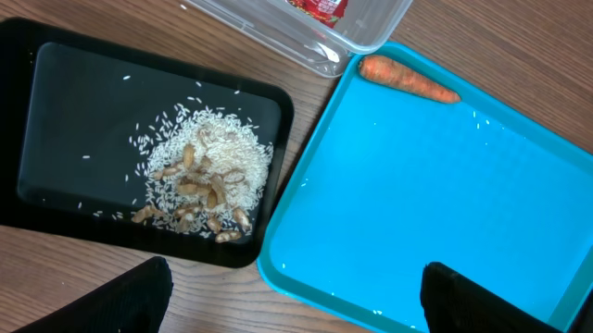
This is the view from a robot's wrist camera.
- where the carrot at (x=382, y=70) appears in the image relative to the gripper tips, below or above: above
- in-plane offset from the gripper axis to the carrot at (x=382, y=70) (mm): 86 to the right / 27 up
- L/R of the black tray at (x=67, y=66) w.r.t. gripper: left
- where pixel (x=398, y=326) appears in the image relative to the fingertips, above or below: below
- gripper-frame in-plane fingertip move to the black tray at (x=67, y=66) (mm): 229 to the left / 33 up
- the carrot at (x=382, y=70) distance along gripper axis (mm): 245
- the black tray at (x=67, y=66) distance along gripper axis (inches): 9
